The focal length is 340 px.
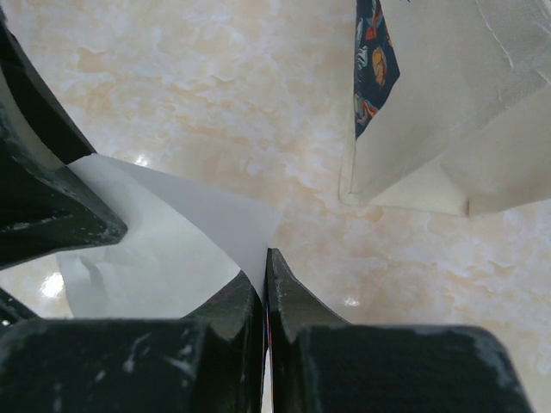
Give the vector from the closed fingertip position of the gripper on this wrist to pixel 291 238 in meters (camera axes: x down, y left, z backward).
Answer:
(0.010, -0.020, -0.195)

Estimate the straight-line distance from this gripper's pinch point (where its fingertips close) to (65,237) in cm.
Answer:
8.4

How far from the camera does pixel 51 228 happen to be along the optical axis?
13.0cm

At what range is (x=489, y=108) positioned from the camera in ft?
0.438

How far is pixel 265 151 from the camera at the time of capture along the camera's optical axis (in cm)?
35.5

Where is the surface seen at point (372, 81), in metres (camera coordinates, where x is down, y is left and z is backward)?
(-0.097, -0.074, -0.255)

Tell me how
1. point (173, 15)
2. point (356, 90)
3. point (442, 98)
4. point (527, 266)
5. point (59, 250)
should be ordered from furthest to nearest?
point (173, 15), point (527, 266), point (356, 90), point (442, 98), point (59, 250)

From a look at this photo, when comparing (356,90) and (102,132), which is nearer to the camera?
(356,90)

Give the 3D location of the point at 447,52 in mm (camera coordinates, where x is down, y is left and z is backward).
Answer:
(-75, -82, -159)

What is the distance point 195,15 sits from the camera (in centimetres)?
37.4

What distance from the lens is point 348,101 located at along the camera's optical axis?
362 millimetres

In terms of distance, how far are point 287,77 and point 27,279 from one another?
342 mm

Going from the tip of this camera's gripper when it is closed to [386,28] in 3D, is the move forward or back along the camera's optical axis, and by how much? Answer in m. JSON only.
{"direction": "forward", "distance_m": 0.064}

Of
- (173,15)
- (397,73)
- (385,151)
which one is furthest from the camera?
(173,15)

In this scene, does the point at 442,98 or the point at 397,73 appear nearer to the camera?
the point at 442,98

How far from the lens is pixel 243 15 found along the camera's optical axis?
374 millimetres

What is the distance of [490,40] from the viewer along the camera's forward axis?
12.6 cm

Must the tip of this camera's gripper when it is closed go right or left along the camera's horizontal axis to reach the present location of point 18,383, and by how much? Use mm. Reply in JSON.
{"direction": "left", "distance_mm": 19}

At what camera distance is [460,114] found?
0.156 metres

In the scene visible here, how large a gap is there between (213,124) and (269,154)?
0.221 ft

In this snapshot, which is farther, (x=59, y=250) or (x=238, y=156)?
(x=238, y=156)

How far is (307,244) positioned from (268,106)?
0.502 feet

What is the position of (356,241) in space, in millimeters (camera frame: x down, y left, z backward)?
(33, -83, -344)

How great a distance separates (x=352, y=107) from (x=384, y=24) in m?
0.144

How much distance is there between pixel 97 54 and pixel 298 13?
227 millimetres

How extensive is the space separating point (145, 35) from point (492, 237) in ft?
1.410

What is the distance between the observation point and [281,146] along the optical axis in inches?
14.01
